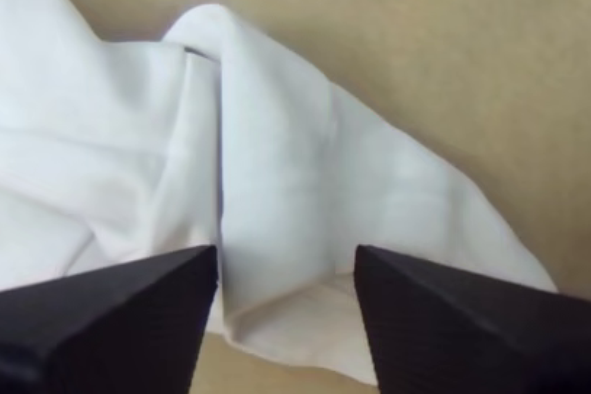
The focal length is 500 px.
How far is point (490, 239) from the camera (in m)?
0.146
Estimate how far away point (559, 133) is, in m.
0.168
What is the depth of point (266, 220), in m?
0.123
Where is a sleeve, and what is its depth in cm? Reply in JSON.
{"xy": [291, 159], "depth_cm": 12.7}
